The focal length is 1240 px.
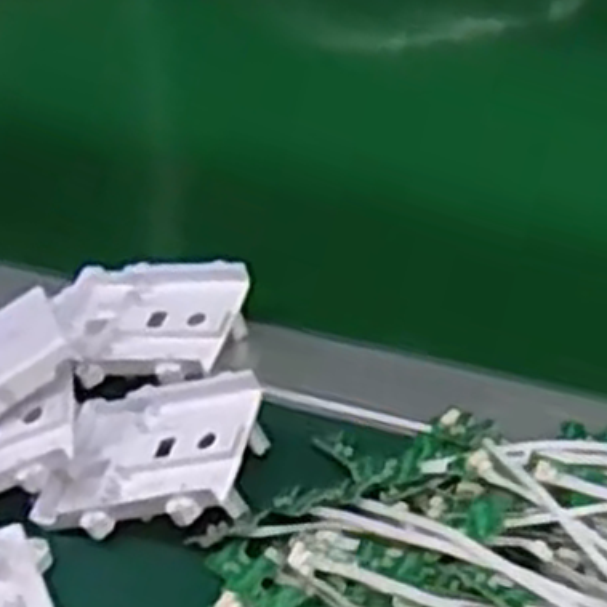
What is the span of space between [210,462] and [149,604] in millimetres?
56

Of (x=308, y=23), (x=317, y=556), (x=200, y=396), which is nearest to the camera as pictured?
(x=317, y=556)

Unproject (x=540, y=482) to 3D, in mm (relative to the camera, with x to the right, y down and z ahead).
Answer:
(88, 67, 458)

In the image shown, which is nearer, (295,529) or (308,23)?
(295,529)

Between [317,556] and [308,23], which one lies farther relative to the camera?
[308,23]

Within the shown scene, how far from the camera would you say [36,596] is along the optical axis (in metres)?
0.47

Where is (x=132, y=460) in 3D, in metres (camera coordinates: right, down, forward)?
(-0.066, 0.061, 0.502)

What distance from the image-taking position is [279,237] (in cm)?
107.8

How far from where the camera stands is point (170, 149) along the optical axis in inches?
42.62

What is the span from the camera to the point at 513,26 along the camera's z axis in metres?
0.91

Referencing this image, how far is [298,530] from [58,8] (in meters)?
0.68

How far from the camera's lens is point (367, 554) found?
0.45 meters

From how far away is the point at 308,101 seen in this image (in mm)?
1019

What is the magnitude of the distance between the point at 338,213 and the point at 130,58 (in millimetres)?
214

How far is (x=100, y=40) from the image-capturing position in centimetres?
103.8

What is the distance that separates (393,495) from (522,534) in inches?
2.38

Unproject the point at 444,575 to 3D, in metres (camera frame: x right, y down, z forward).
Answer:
(0.050, 0.095, 0.436)

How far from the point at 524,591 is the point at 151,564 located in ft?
0.47

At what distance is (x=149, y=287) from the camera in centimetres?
57.3

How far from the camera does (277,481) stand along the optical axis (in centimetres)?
50.2

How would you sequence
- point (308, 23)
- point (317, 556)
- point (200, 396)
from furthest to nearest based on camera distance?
point (308, 23), point (200, 396), point (317, 556)
